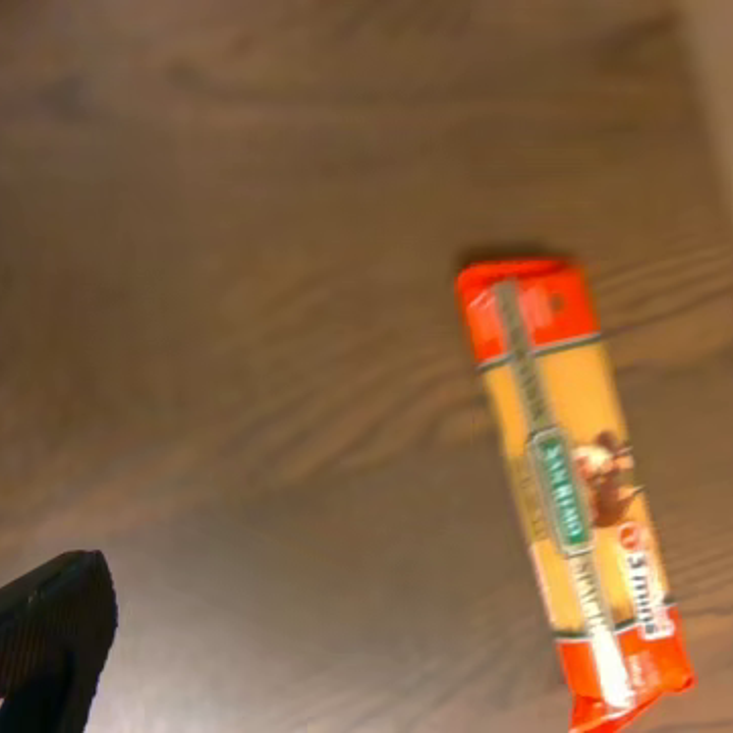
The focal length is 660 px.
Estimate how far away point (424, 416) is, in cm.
44.6
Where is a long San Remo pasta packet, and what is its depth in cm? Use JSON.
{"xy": [526, 306], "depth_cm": 43.8}
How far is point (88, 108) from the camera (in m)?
0.421
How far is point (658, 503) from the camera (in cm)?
47.6
